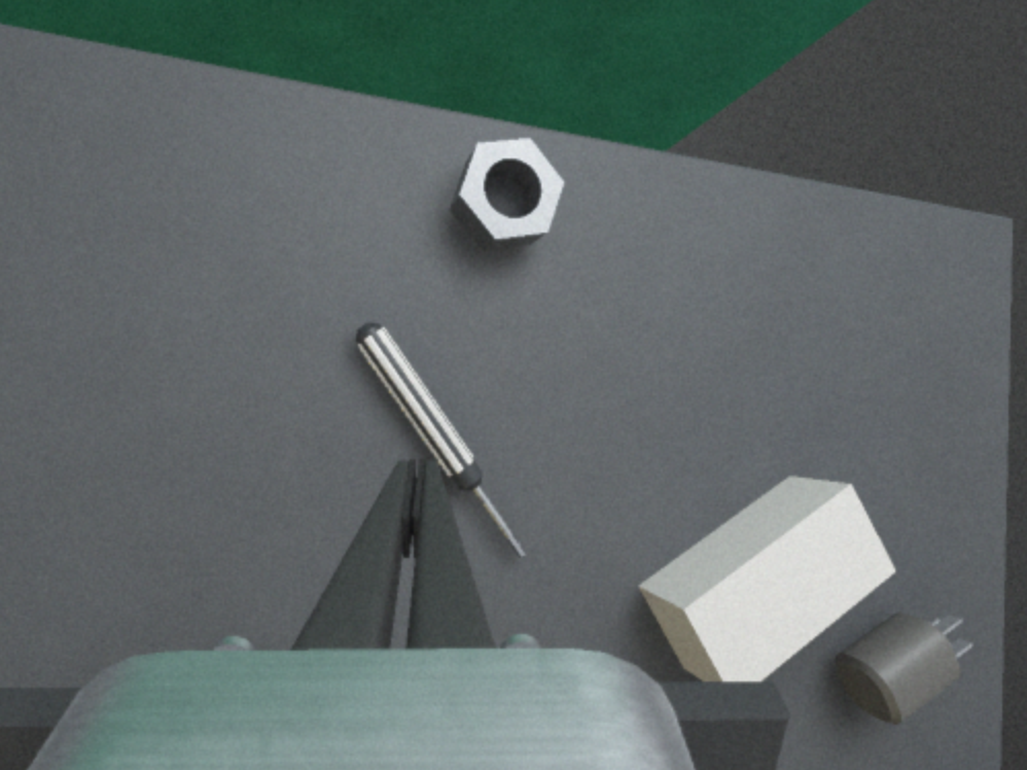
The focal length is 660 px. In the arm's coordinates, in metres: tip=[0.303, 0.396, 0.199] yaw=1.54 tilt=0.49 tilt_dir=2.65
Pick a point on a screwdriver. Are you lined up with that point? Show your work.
Screwdriver: pixel (427, 418)
Going straight down, the gripper lands at: (369, 449)
Gap right in the image ≈ 0.022 m
Gap up in the image ≈ 0.013 m
Image right, in the arm's axes = (cos(yaw), sin(yaw)) = (cos(1.54), sin(1.54)) = (0.031, 1.000)
Image up, in the arm's axes = (-sin(yaw), cos(yaw)) = (-1.000, 0.031)
Move = gap right × image right + gap up × image up = 0.022 × (0.031, 1.000) + 0.013 × (-1.000, 0.031) = (-0.012, 0.022) m
New position = tip + move = (0.303, 0.396) + (-0.012, 0.022) = (0.291, 0.418) m
Distance to move = √((-0.012)² + 0.022²) = 0.025 m
Lined up (within 0.02 m)? 0.025 ≥ 0.02, so no
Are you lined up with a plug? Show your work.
Plug: pixel (900, 666)
Going straight down, the gripper lands at: (369, 449)
Gap right in the image ≈ 0.228 m
Gap up in the image ≈ -0.096 m
Image right, in the arm's axes = (cos(yaw), sin(yaw)) = (cos(1.54), sin(1.54)) = (0.031, 1.000)
Image up, in the arm's axes = (-sin(yaw), cos(yaw)) = (-1.000, 0.031)
Move = gap right × image right + gap up × image up = 0.228 × (0.031, 1.000) + (-0.096) × (-1.000, 0.031) = (0.103, 0.225) m
New position = tip + move = (0.303, 0.396) + (0.103, 0.225) = (0.406, 0.621) m
Distance to move = √(0.103² + 0.225²) = 0.247 m
Lined up (within 0.02 m)? 0.247 ≥ 0.02, so no
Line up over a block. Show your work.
Block: pixel (768, 581)
Going straight down, the gripper lands at: (369, 449)
Gap right in the image ≈ 0.157 m
Gap up in the image ≈ -0.053 m
Image right, in the arm's axes = (cos(yaw), sin(yaw)) = (cos(1.54), sin(1.54)) = (0.031, 1.000)
Image up, in the arm's axes = (-sin(yaw), cos(yaw)) = (-1.000, 0.031)
Move = gap right × image right + gap up × image up = 0.157 × (0.031, 1.000) + (-0.053) × (-1.000, 0.031) = (0.058, 0.155) m
New position = tip + move = (0.303, 0.396) + (0.058, 0.155) = (0.361, 0.551) m
Distance to move = √(0.058² + 0.155²) = 0.165 m
Lined up to begin with (within 0.02 m)? 0.165 ≥ 0.02, so no
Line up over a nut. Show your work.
Nut: pixel (519, 171)
Going straight down, the gripper lands at: (369, 449)
Gap right in the image ≈ 0.060 m
Gap up in the image ≈ 0.115 m
Image right, in the arm's axes = (cos(yaw), sin(yaw)) = (cos(1.54), sin(1.54)) = (0.031, 1.000)
Image up, in the arm's axes = (-sin(yaw), cos(yaw)) = (-1.000, 0.031)
Move = gap right × image right + gap up × image up = 0.060 × (0.031, 1.000) + 0.115 × (-1.000, 0.031) = (-0.113, 0.064) m
New position = tip + move = (0.303, 0.396) + (-0.113, 0.064) = (0.190, 0.460) m
Distance to move = √((-0.113)² + 0.064²) = 0.130 m
Lined up to begin with (within 0.02 m)? 0.130 ≥ 0.02, so no
